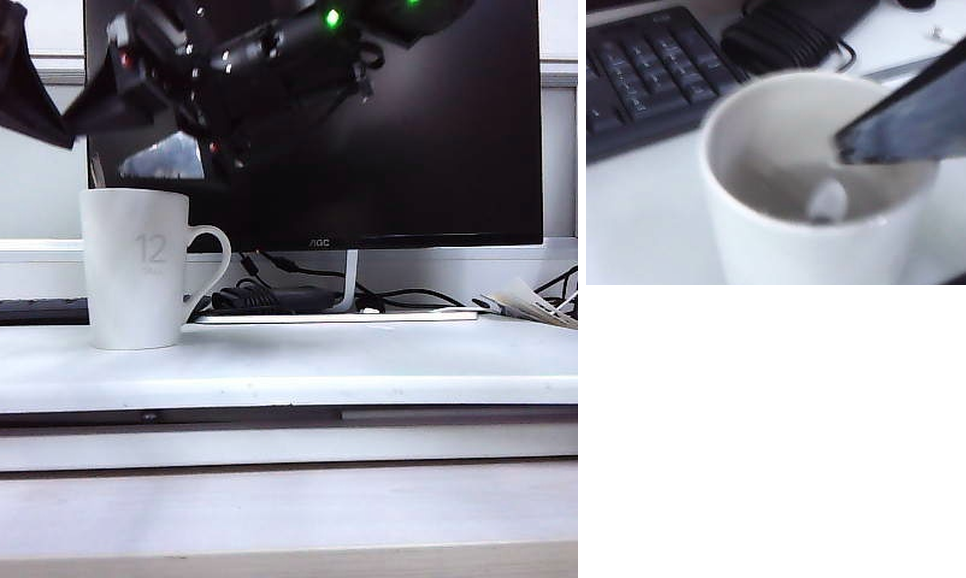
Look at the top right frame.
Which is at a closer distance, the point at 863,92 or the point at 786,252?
the point at 786,252

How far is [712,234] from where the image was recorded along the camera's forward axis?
11.76 inches

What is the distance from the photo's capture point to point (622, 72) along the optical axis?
37.4 centimetres

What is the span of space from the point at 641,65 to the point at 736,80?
69mm

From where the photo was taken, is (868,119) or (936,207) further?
(936,207)

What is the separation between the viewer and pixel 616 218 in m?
0.309

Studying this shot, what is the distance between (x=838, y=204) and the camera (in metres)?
0.207

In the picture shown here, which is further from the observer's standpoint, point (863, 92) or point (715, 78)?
point (715, 78)

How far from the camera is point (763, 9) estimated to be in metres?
0.413

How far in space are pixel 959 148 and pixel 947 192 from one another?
18.2 cm

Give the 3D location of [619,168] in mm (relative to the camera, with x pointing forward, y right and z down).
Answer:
(339, -98, 17)

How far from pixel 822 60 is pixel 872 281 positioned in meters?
0.263

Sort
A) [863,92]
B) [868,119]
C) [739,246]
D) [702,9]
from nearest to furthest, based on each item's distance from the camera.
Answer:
[868,119], [739,246], [863,92], [702,9]

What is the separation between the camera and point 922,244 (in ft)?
0.943

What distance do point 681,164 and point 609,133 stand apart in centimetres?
4.6

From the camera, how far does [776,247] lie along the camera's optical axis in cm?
15.3

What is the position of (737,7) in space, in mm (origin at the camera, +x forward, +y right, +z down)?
(479, -34, -121)

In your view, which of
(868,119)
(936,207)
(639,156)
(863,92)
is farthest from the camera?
(639,156)

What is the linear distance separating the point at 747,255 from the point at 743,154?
4.5 centimetres

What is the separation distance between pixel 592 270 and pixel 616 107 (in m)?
0.110

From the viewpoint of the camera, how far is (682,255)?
28.8 centimetres

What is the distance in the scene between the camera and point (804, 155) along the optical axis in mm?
214

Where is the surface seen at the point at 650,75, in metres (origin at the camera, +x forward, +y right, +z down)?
(0.370, -0.085, -0.045)
